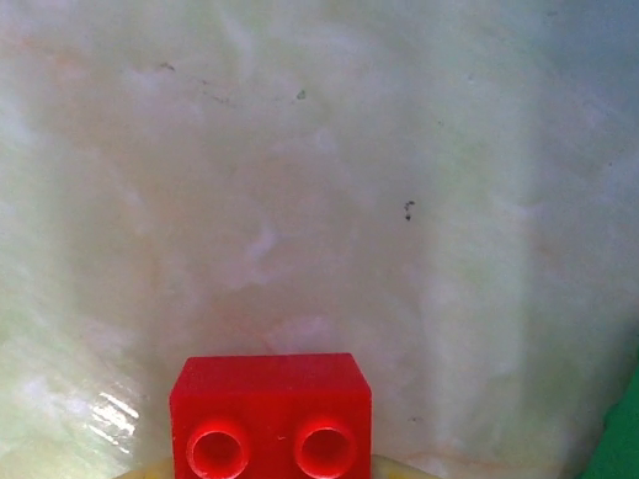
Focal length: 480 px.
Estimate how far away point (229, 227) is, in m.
0.092
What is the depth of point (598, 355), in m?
0.095
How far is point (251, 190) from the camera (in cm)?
9.0
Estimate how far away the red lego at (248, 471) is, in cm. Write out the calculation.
Physical size ≈ 3.1 cm
Edges: (175, 471), (369, 471)
Apparent size = 369 - 175 = 194 px
Depth = focal length × physical size / apparent size = 480 × 3.1 / 194 = 7.7 cm
